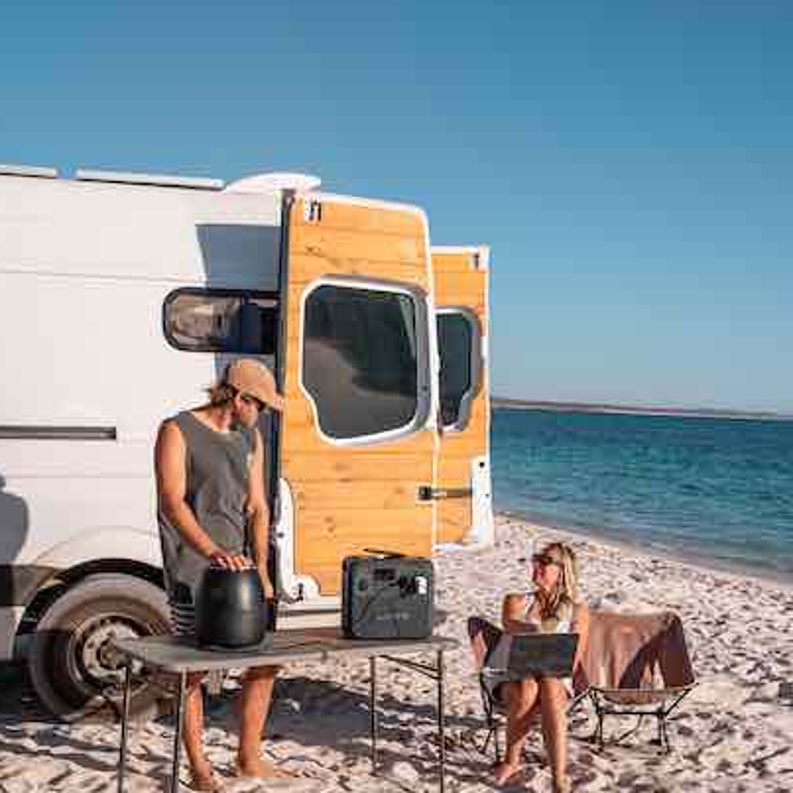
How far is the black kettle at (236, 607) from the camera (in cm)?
441.0
